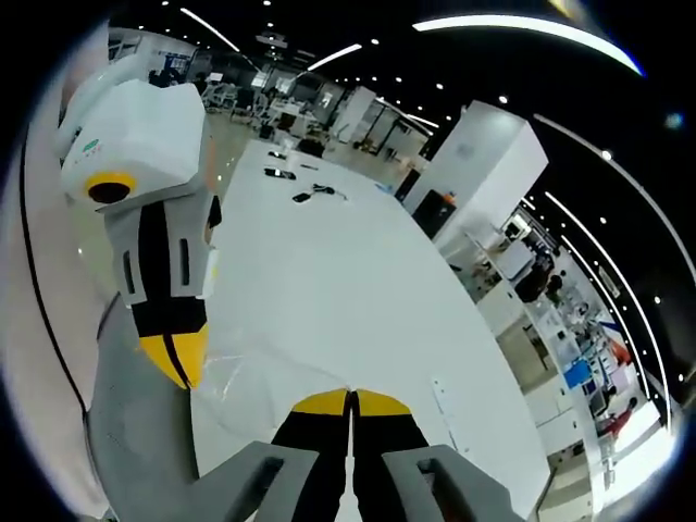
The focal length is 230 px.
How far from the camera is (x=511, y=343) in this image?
301.9 centimetres

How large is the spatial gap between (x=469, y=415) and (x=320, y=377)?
18.61 inches

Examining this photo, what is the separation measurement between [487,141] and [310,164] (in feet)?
7.894

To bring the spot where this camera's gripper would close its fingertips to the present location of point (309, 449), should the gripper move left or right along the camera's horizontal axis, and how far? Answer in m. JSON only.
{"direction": "left", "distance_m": 0.024}

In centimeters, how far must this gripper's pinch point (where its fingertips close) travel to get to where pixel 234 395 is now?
32.0

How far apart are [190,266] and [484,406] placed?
837mm

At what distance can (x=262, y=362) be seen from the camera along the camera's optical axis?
1.291ft

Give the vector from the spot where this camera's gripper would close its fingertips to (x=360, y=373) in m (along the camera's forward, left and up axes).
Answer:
(0.356, -0.013, -0.158)

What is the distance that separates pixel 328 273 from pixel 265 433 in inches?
18.63

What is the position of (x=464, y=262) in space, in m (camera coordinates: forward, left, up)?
(2.912, -1.609, 0.222)

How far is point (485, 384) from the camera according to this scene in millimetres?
662

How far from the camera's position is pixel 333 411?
0.079m

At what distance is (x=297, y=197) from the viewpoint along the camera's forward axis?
909 millimetres

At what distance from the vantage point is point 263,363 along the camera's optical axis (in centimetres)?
39.3

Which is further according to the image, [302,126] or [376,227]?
[302,126]

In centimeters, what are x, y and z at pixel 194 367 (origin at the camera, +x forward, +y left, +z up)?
(11.5, 10.0, -5.7)

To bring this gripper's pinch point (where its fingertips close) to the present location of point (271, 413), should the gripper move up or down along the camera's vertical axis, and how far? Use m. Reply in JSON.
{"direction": "down", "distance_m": 0.179}

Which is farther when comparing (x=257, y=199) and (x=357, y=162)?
(x=357, y=162)

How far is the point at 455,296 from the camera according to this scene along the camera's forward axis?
101.1 cm

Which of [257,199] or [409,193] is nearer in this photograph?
[257,199]

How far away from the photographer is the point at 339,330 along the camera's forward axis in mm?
547

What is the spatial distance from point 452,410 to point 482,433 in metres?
0.155

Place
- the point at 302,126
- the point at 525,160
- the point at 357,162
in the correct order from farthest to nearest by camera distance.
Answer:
the point at 357,162, the point at 302,126, the point at 525,160

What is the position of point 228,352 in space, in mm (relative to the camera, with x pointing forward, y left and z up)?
(370, 225, -139)

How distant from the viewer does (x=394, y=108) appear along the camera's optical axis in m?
4.741

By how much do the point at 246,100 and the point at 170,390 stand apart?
6262 millimetres

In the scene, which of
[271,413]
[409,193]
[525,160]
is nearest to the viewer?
[271,413]
